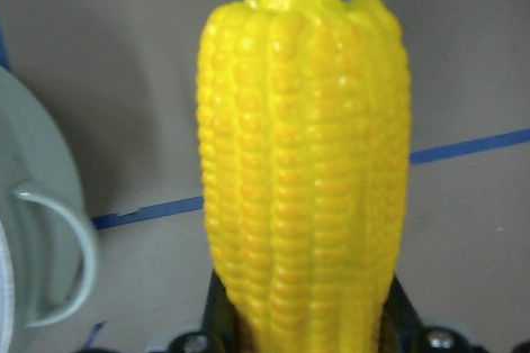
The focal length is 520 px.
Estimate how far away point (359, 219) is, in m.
0.118
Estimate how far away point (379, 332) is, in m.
0.135
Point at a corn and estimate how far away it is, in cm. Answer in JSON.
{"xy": [304, 117], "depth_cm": 10.9}
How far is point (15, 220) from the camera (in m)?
0.257
